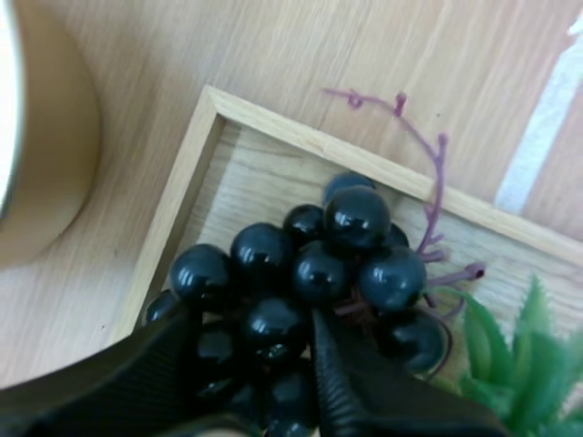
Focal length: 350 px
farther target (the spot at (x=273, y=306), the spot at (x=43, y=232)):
the spot at (x=43, y=232)
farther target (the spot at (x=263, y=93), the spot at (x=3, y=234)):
the spot at (x=263, y=93)
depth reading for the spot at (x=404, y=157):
15.1 centimeters
